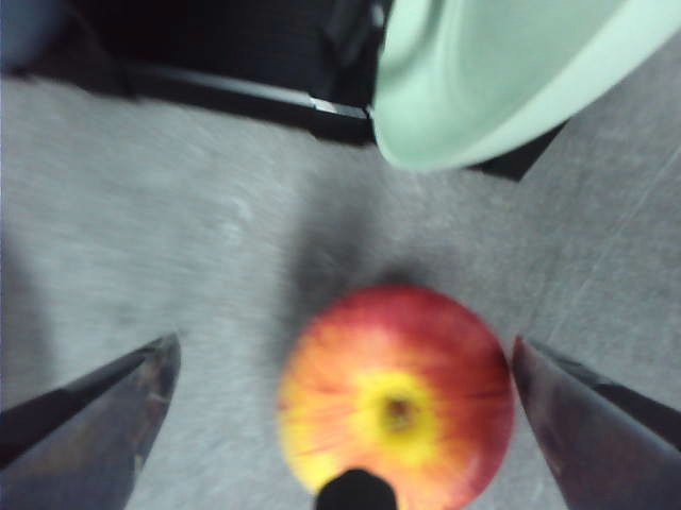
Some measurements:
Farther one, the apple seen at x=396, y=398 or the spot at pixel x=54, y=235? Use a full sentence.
Checking the apple seen at x=396, y=398 against the spot at pixel x=54, y=235, the farther from the camera turns out to be the spot at pixel x=54, y=235.
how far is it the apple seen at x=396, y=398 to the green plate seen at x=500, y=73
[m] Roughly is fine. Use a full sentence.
In the real scene, the apple seen at x=396, y=398 and the green plate seen at x=500, y=73 are separated by 0.10 meters, point to point.
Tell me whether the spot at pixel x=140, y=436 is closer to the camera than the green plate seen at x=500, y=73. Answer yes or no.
yes
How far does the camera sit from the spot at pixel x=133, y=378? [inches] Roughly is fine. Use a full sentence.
From the viewpoint of this photo, the spot at pixel x=133, y=378 is 4 inches away.
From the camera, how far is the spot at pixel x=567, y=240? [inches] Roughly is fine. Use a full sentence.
The camera sees the spot at pixel x=567, y=240 at a depth of 8 inches.
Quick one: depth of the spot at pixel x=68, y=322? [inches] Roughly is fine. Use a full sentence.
In camera coordinates, the spot at pixel x=68, y=322 has a depth of 8 inches.
